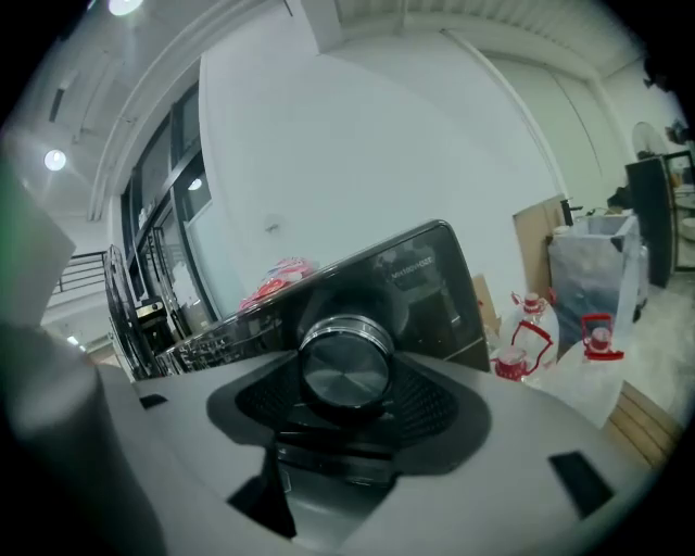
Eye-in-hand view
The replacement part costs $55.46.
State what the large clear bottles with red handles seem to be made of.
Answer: Clear plastic
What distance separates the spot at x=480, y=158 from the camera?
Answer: 644 mm.
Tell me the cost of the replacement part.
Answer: $55.46
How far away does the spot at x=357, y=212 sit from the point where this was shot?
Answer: 810 mm.
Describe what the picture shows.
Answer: A fisheye view from a gripper shows a dark microwave with a round metallic knob in front of a white wall, with clear bottles with red caps and handles and a large bin to the right.
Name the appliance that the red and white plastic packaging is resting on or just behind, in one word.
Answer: Microwave
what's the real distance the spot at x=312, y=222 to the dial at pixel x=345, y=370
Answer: 862 mm.
